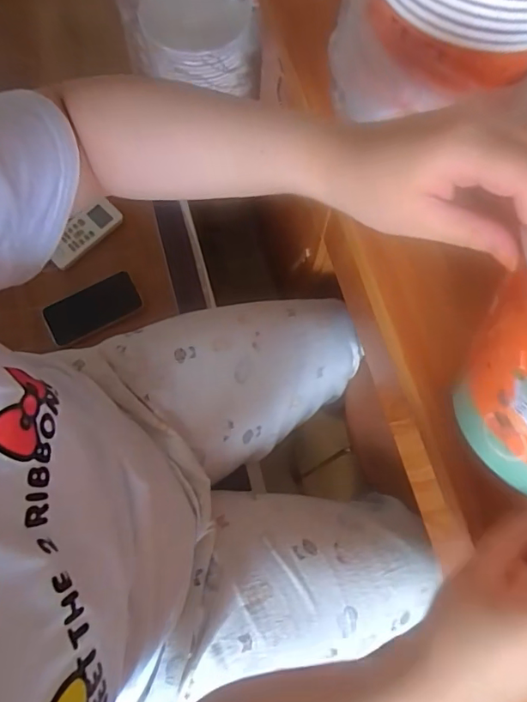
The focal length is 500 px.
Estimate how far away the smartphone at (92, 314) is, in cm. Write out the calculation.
Edges: (49, 331), (135, 287)
Real size parallel to the image plane: about 15.2 cm
Apparent size = sqrt((135 - 49)^2 + (331 - 287)^2) = 97 px
Distance from the camera = focal length * real size / apparent size = 500 * 15.2 / 97 = 78.4 cm
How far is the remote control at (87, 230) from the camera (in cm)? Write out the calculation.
Edges: (50, 260), (115, 206)
Real size parallel to the image plane: about 13.7 cm
Apparent size = sqrt((115 - 50)^2 + (260 - 206)^2) = 85 px
Distance from the camera = focal length * real size / apparent size = 500 * 13.7 / 85 = 80.6 cm
